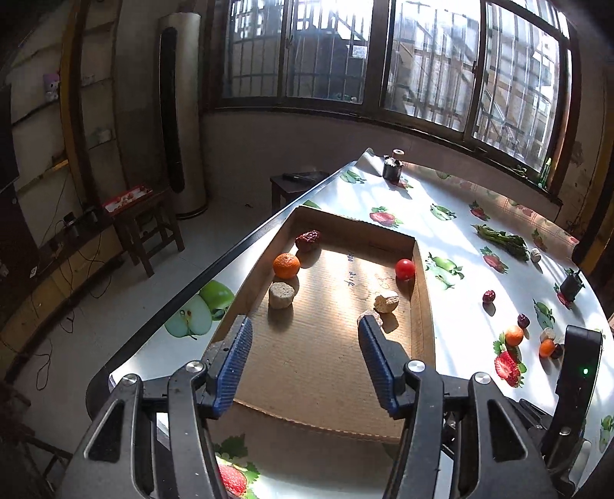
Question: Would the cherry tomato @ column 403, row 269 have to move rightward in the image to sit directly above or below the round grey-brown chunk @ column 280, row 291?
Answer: No.

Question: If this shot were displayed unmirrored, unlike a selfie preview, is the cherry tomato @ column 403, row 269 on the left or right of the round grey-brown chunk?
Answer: Right.

